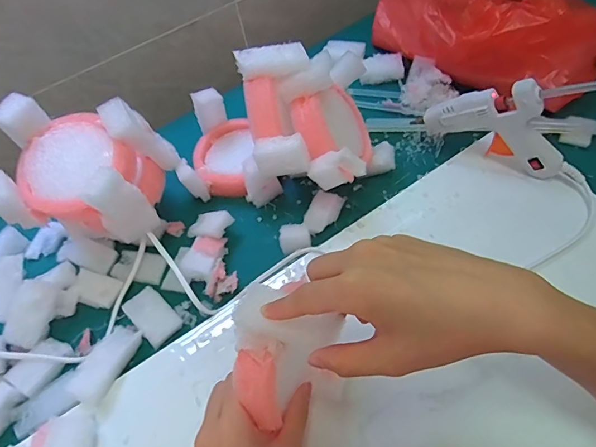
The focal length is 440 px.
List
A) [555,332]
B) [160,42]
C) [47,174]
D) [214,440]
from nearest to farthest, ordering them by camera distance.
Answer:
[555,332], [214,440], [47,174], [160,42]

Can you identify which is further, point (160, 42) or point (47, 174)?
point (160, 42)

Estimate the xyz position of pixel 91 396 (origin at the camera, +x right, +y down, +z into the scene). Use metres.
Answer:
(-0.172, 0.144, 0.381)

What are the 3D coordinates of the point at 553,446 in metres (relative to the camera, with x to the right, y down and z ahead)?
(0.184, 0.160, 0.308)

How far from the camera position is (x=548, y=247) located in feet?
1.361

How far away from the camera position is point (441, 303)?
19.5 centimetres

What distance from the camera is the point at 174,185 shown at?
0.476 metres

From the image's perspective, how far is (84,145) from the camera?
1.352ft

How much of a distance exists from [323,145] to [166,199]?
0.184 meters

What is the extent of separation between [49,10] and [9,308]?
0.363 m

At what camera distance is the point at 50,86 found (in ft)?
1.975

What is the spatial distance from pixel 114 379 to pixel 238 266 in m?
0.143

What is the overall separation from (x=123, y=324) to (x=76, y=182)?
0.137m

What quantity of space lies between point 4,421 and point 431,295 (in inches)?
15.32

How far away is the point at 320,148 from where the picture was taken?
1.331 ft

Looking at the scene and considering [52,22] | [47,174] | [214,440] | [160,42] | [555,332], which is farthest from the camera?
[160,42]

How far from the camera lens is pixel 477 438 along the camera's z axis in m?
0.323

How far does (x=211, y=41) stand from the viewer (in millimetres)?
689

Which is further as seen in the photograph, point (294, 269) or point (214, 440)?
point (294, 269)

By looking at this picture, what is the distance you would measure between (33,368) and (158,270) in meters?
0.130

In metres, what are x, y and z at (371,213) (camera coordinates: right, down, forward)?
(0.077, -0.011, 0.451)

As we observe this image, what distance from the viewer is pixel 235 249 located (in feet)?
1.499
